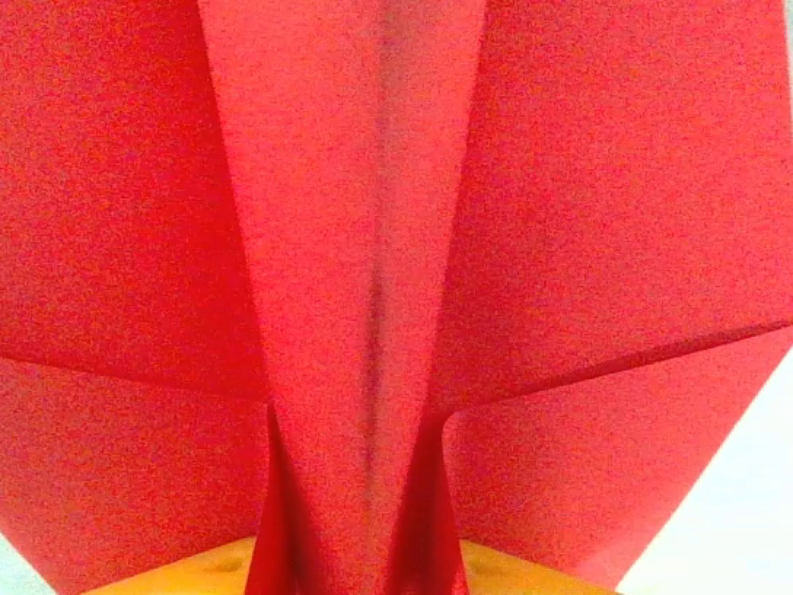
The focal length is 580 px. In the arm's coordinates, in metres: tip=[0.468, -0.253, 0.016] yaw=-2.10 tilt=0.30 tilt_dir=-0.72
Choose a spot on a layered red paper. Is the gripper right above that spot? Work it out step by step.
Layered red paper: at (363, 283)
Spot straight below the gripper: (356, 564)
Error right in the image ≈ 0.000 m
Error up in the image ≈ 0.046 m
Image right, in the arm's axes = (cos(yaw), sin(yaw)) = (cos(-2.10), sin(-2.10)) = (-0.505, -0.863)
Image up, in the arm's axes = (-sin(yaw), cos(yaw)) = (0.863, -0.505)
Move = error right * image right + error up * image up = 0.000 * (-0.505, -0.863) + 0.046 * (0.863, -0.505) = (0.040, -0.023) m
Goal = tip + move = (0.468, -0.253) + (0.040, -0.023) = (0.508, -0.276) m
Length of the move = sqrt(0.040^2 + (-0.023)^2) = 0.046 m
Lined up (within 0.02 m)? 0.046 >= 0.02, so no
